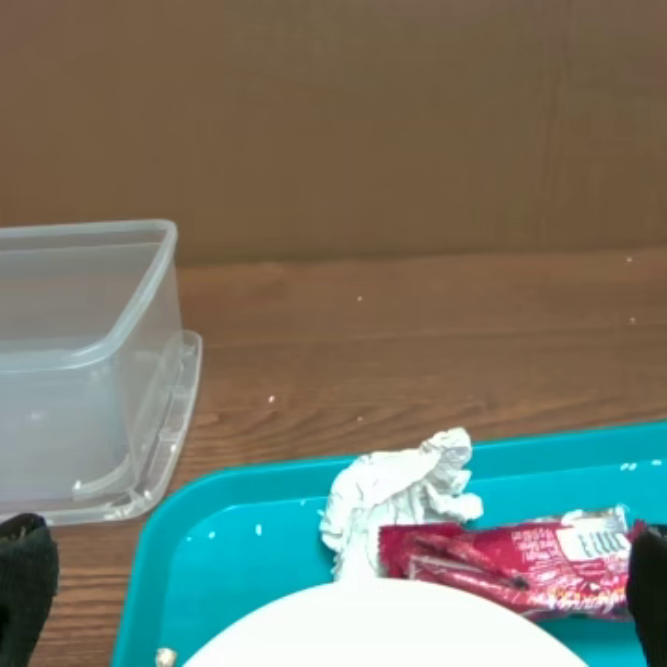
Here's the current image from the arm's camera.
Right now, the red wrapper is 8.3 in from the gripper tips.
